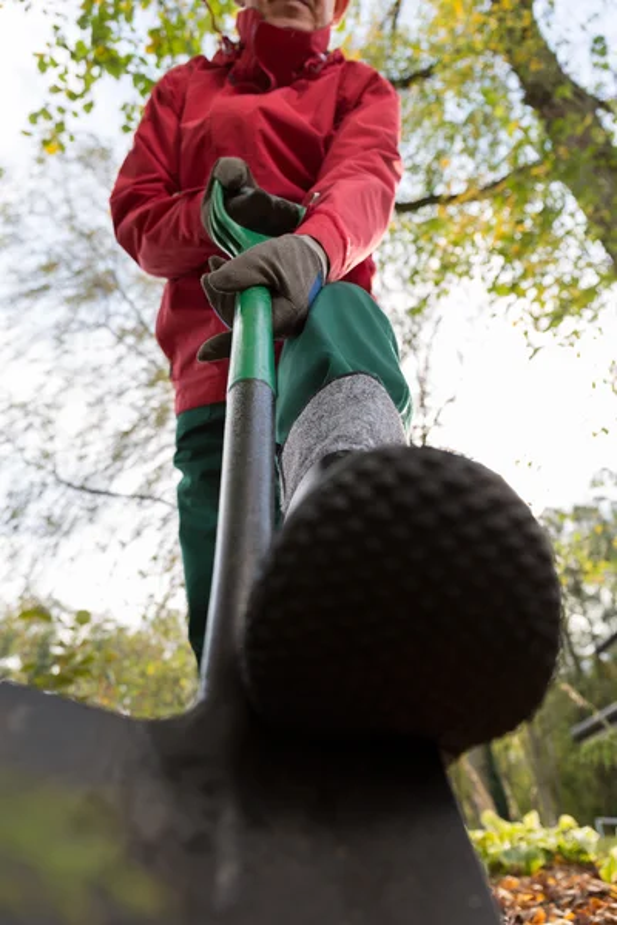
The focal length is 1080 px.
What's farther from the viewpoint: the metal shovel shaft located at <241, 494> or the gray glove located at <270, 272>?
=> The gray glove lies farther out.
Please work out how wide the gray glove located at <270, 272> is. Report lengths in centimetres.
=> Around 11.6 cm across.
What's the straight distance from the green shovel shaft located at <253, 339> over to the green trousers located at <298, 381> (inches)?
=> Just about 3.7 in.
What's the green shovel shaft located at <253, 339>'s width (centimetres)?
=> 4.4 cm
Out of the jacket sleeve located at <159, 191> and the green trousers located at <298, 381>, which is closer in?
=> Looks like the green trousers.
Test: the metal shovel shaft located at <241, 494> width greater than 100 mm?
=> No
